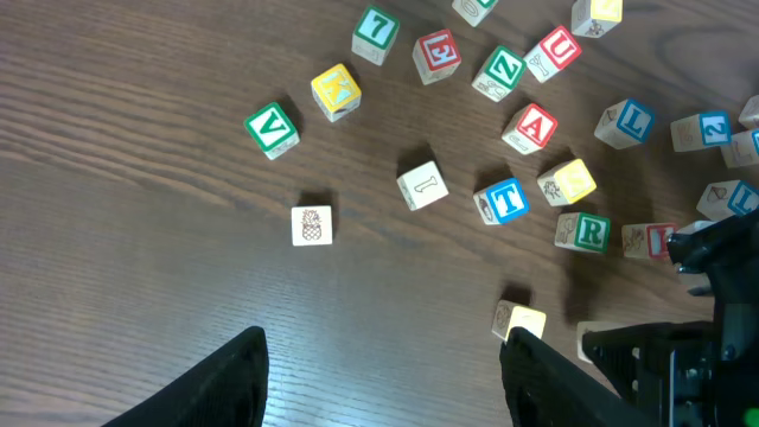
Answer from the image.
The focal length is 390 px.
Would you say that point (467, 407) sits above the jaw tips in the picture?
No.
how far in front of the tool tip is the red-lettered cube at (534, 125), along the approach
About 25.4 centimeters along the axis.
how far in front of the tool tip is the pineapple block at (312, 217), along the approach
About 19.6 centimeters along the axis.
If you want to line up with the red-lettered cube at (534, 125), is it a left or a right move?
Confirmed: right.
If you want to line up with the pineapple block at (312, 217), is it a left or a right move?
The answer is left.
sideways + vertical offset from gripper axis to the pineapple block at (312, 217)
The gripper should go 5.3 centimeters left and 6.2 centimeters down.
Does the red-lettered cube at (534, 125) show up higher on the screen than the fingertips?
Yes.
